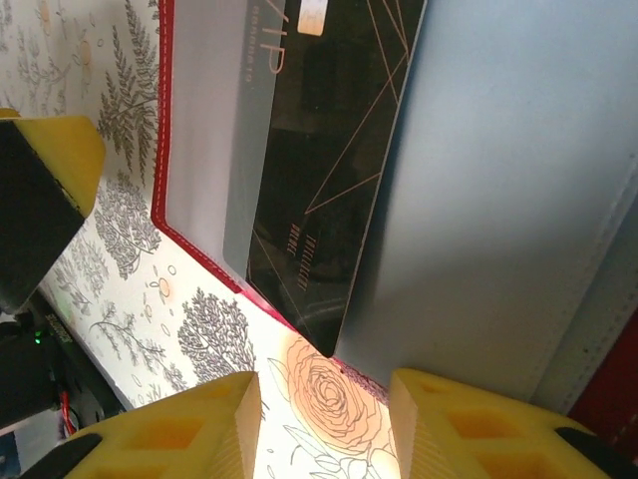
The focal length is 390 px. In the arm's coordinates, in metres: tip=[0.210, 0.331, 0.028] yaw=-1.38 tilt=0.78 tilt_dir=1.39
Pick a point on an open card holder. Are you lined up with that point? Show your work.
Open card holder: pixel (498, 150)
Where the gripper would land if lowered straight down: (362, 365)
Error right in the image ≈ 0.032 m
Error up in the image ≈ 0.055 m
Image right, in the arm's axes = (cos(yaw), sin(yaw)) = (cos(-1.38), sin(-1.38)) = (0.190, -0.982)
Image up, in the arm's axes = (-sin(yaw), cos(yaw)) = (0.982, 0.190)
Move = error right · image right + error up · image up = 0.032 · (0.190, -0.982) + 0.055 · (0.982, 0.190) = (0.060, -0.021) m
Goal = tip + move = (0.210, 0.331) + (0.060, -0.021) = (0.270, 0.310) m
Length of the move = √(0.060² + (-0.021)²) = 0.064 m
Lined up (within 0.02 m)? 0.064 ≥ 0.02, so no
